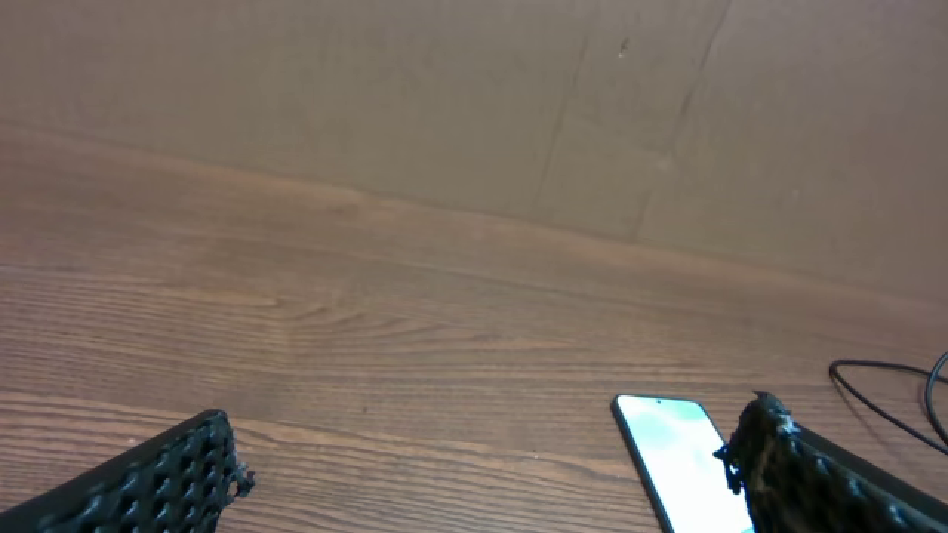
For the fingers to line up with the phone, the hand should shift 141 mm to the right.
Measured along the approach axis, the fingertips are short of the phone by 188 mm.
